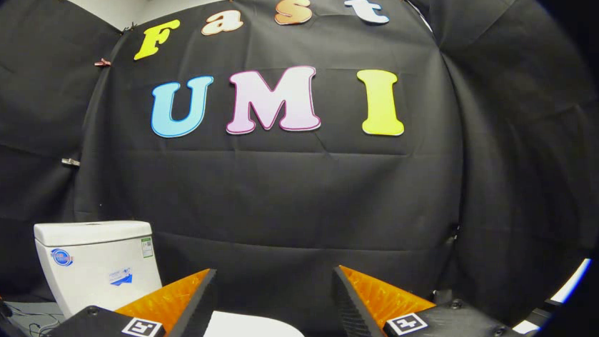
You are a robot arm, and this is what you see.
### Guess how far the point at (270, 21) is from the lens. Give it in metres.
1.02

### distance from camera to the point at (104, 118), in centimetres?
100

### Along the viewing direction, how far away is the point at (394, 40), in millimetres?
932

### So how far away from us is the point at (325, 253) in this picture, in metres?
0.76

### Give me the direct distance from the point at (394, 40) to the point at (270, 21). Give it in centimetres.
65

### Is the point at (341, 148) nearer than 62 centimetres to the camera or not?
No

